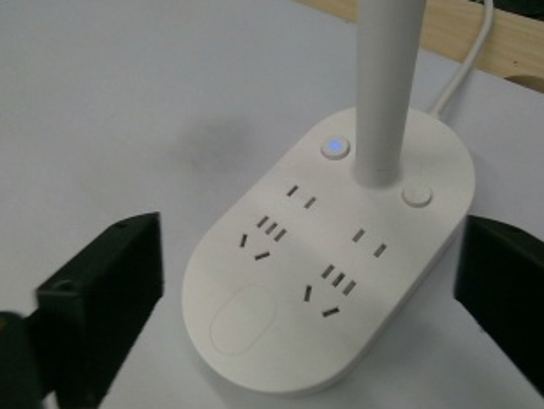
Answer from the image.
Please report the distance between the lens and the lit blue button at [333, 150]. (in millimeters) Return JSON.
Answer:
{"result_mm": 214}
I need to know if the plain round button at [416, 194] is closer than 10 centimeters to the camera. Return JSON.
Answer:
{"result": false}
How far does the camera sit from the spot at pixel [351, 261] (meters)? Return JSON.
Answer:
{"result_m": 0.182}
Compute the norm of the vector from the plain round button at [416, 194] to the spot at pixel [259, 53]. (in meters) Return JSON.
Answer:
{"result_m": 0.191}
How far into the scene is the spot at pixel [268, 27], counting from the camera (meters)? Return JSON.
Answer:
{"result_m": 0.331}
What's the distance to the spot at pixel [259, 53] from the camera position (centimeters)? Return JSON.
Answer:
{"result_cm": 31.5}
